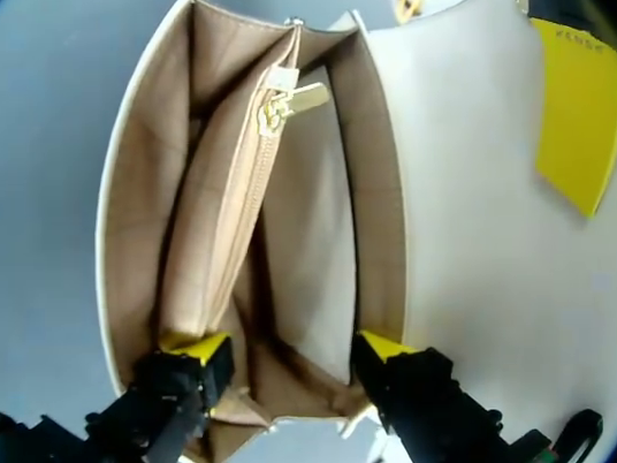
Work out how far the spot at x=113, y=93 is from the spot at x=177, y=259. In millimeters, please.
130
Compared with the spot at x=277, y=430, is the spot at x=197, y=332 closer to the camera?
Yes.
Identify whichever of the spot at x=192, y=340 and the spot at x=263, y=438 lies farther from the camera.
spot at x=263, y=438
Roughly how far is the spot at x=263, y=438 from the spot at x=192, y=340 in the actual scene, in millimeters?
235
Is the spot at x=113, y=93 out past 50mm from the camera?
Yes.
Work out how far the spot at x=177, y=259 is from the camera's viewpoint. In millimeters, please.
90
From where this photo was taken, how far away is the spot at x=199, y=265, in millimeters?
90
